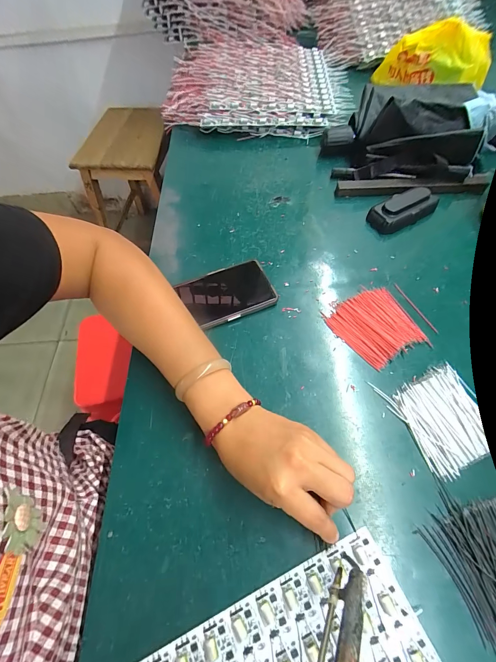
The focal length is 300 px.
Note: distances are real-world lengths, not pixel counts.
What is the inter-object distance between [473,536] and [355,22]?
3.167 ft

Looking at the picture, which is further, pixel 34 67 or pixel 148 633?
pixel 34 67

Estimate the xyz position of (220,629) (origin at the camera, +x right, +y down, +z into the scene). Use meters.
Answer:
(-0.022, 0.234, 0.230)

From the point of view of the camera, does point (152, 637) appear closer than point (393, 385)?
Yes

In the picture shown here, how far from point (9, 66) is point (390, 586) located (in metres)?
1.765

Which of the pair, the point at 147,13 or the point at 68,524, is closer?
the point at 68,524

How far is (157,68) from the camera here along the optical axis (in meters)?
0.942

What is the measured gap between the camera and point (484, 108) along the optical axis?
0.436 m

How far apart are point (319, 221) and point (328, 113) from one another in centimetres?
27.3

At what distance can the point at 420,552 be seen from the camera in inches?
9.98

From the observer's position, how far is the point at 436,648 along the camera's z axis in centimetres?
22.2

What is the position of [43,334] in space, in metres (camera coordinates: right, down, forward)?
(-0.820, 0.015, 1.198)

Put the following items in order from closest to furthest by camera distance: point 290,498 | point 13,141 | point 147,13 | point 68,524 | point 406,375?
point 290,498, point 68,524, point 406,375, point 147,13, point 13,141

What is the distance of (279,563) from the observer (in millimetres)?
251

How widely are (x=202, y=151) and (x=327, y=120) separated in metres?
0.246

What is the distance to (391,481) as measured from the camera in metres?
0.283

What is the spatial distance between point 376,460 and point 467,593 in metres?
0.112

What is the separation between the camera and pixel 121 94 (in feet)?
3.633

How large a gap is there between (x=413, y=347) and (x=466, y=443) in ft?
0.360

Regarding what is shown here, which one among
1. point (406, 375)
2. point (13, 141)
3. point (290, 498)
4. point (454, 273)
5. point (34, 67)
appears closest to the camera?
point (290, 498)

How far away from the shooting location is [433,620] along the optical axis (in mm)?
230

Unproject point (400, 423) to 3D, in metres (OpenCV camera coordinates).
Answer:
(0.158, 0.096, 0.308)

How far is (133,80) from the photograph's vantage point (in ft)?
3.402
